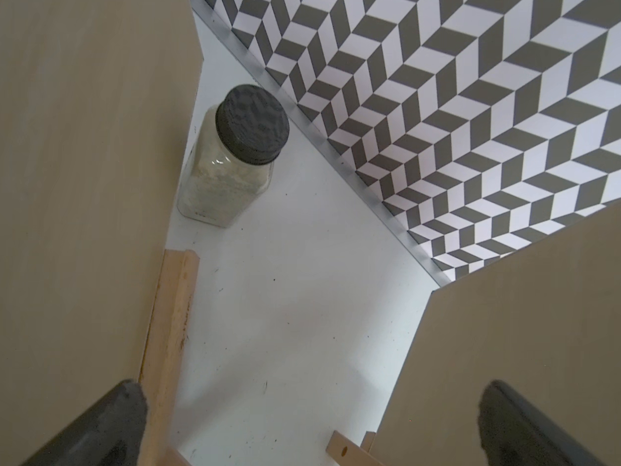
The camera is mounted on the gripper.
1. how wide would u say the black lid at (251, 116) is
1.9 in
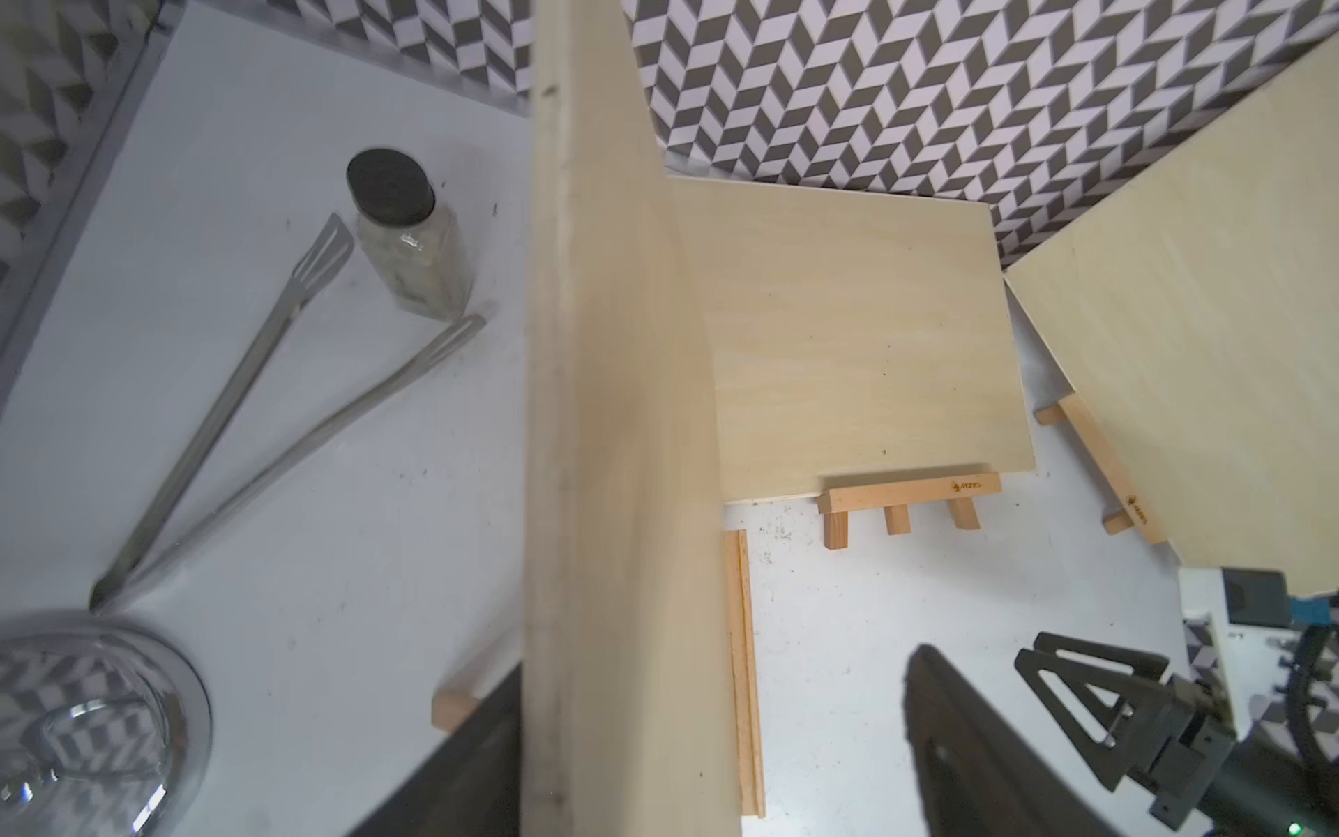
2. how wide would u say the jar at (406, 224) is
2.5 in
